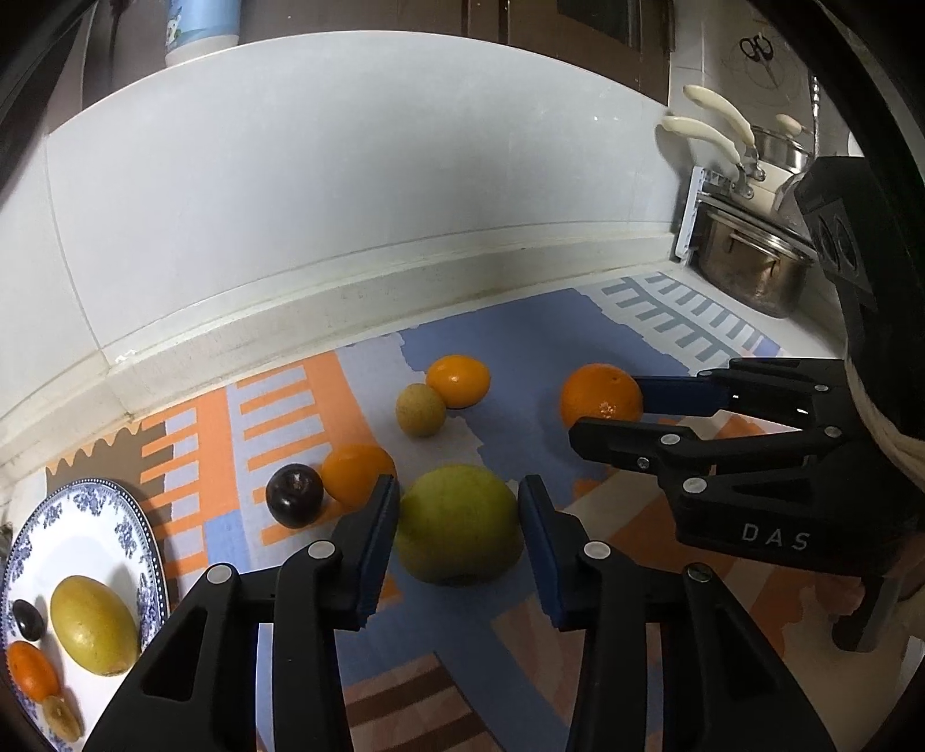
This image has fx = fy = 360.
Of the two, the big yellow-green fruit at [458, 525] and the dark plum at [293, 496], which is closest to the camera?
That would be the big yellow-green fruit.
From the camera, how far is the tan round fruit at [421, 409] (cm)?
Looks like 18.7 cm.
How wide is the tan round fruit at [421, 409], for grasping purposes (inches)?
My estimate is 1.1 in.
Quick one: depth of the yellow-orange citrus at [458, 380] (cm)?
Depth: 20.0 cm.
